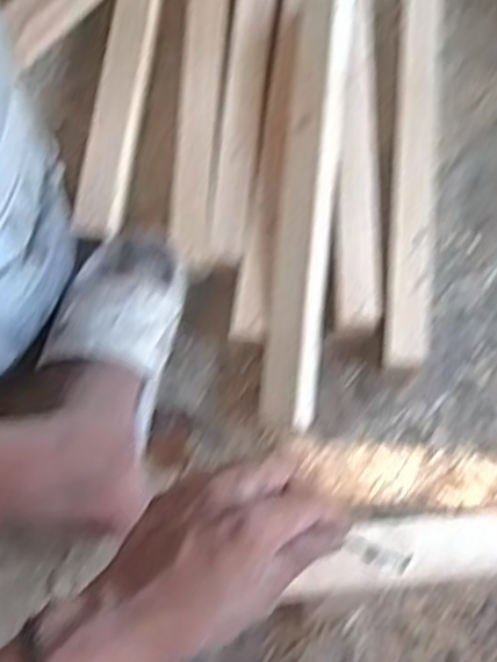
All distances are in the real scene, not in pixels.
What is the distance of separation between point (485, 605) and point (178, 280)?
0.393 metres

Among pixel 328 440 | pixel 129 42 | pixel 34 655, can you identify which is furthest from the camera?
pixel 129 42

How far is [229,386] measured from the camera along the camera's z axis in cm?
79.4

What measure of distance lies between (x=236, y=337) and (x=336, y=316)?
0.092 metres

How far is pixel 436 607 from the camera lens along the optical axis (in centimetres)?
70.3

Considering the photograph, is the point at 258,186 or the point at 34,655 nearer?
the point at 34,655

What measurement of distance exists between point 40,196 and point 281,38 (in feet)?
1.072

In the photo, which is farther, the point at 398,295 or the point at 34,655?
the point at 398,295

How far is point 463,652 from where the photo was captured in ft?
2.246

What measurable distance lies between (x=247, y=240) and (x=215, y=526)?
0.441 metres

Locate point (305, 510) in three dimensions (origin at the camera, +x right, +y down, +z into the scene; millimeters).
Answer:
(29, 90, 422)

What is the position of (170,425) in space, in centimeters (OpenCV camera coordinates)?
(-7.0, 8.7, 78.4)

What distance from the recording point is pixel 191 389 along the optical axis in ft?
2.614

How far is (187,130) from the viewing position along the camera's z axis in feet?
2.827

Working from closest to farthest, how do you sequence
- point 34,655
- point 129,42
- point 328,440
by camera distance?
point 34,655
point 328,440
point 129,42

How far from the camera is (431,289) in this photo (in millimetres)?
786

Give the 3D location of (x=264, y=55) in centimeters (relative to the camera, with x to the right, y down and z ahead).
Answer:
(1.9, -26.3, 89.2)

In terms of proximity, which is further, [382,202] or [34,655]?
[382,202]

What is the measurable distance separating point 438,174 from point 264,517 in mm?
551

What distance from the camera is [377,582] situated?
465 millimetres

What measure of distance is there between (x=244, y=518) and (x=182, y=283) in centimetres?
41.7

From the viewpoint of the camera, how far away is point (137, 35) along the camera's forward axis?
0.919m

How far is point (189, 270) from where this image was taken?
80.2 centimetres
